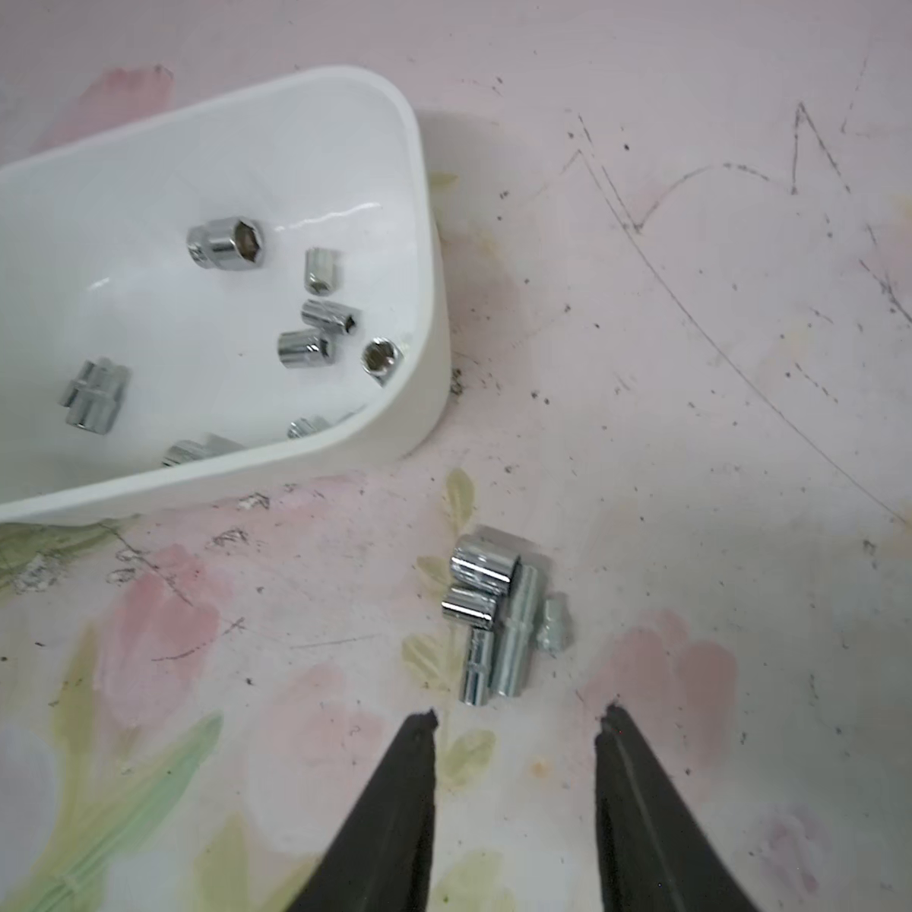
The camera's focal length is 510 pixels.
Suppose the frame were flipped horizontally; would the small socket at <305, 349> then be leftward of the slim grey metal socket at <508, 679>?
No
If you tore the picture into two strips with a vertical tear separating the small socket at <305, 349> from the slim grey metal socket at <508, 679>, which strip would the slim grey metal socket at <508, 679> be on, the left or right strip?
Right
